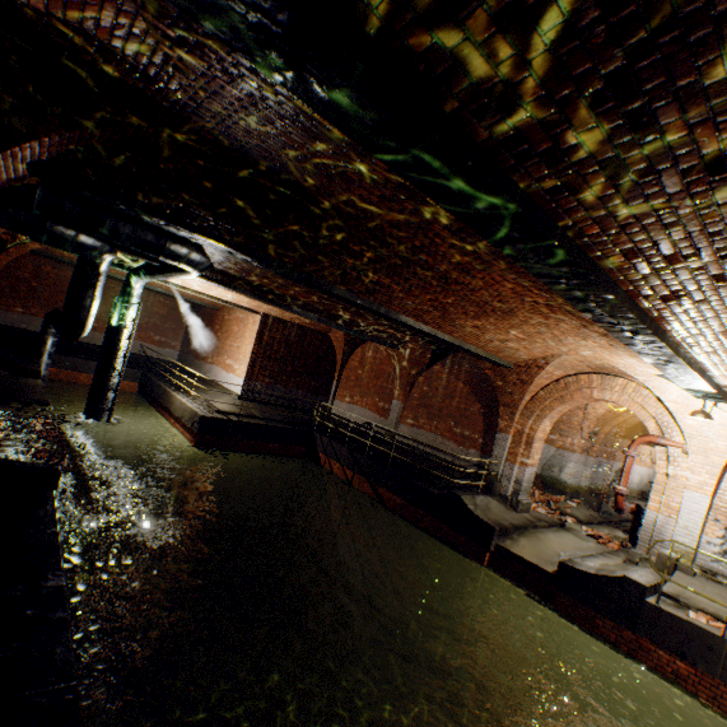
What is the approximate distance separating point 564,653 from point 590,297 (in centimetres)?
874

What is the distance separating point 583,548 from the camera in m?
11.6

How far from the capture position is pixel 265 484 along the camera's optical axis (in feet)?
54.3

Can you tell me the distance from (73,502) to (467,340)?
578 inches

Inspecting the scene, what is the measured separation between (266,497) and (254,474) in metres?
1.28

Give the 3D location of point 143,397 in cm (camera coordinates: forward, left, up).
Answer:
(2093, 1162, -183)

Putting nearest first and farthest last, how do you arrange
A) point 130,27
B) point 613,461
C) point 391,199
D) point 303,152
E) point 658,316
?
point 130,27
point 303,152
point 391,199
point 658,316
point 613,461

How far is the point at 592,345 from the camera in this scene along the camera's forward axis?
28.7ft

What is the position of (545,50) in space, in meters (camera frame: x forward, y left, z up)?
(2.05, -0.87, 1.51)

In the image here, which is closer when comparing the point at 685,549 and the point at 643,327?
the point at 643,327

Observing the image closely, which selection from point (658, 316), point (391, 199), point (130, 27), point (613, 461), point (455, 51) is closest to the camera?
point (455, 51)

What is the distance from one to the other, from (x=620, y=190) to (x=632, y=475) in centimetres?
2364

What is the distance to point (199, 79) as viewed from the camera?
10.3 feet

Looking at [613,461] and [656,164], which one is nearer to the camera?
[656,164]

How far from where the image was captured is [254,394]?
1808cm

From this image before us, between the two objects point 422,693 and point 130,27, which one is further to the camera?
point 422,693

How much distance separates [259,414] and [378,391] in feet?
17.7

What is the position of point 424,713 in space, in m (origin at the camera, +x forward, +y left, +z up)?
(9.90, -1.49, -8.67)

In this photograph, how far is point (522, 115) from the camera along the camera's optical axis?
2.42 metres

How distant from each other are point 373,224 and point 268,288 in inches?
279

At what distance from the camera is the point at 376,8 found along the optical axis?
6.30 feet

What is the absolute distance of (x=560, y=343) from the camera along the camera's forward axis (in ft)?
31.5

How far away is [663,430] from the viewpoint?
10.5m
